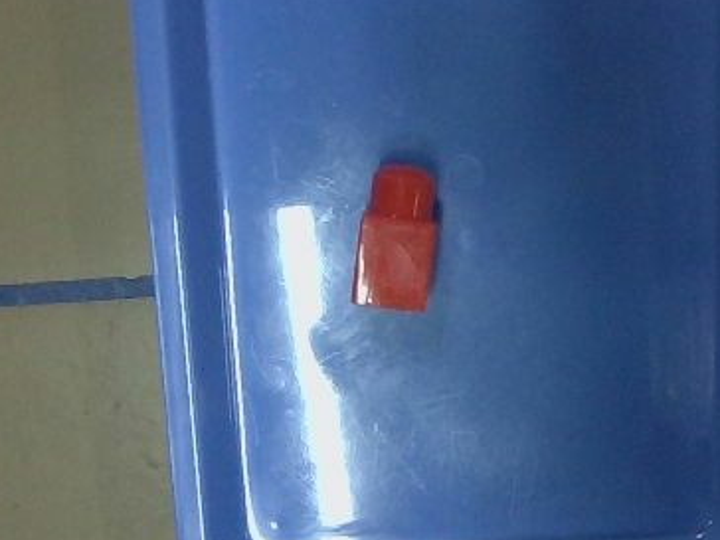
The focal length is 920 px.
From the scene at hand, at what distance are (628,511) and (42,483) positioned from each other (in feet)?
0.878

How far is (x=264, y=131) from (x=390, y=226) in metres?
0.073

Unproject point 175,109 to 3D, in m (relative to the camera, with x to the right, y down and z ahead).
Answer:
(-0.075, -0.065, 0.373)

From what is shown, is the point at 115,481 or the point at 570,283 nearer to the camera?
the point at 570,283

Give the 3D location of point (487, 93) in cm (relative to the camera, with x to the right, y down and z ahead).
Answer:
(5.5, -7.6, 38.9)

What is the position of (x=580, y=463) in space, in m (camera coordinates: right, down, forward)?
(0.100, 0.088, 0.413)

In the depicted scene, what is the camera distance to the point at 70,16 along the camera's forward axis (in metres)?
0.393

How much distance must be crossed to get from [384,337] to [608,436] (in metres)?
0.110

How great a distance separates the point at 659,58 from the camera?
1.257ft

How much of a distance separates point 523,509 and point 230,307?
0.529 feet

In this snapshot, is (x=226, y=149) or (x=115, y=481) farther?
(x=115, y=481)

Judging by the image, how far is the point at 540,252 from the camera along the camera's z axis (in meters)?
0.399

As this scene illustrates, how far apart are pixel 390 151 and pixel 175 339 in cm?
12.1

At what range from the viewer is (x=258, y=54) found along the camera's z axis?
39.1 cm

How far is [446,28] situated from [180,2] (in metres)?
0.110

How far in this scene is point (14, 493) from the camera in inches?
16.95

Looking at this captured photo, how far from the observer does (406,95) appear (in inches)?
15.41

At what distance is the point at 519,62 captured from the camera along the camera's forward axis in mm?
386

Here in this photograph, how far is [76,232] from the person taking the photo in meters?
0.408

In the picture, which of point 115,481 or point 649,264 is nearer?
point 649,264

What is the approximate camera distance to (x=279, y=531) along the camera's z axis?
1.396ft
